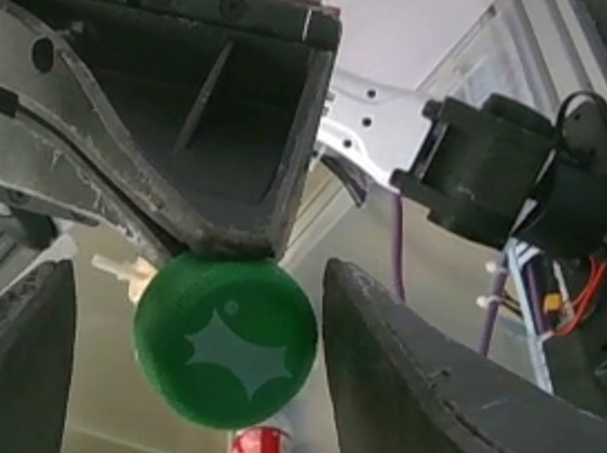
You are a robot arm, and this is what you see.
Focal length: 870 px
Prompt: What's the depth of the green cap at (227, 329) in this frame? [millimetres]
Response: about 143 millimetres

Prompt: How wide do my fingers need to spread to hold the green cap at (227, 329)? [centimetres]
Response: about 3.0 centimetres

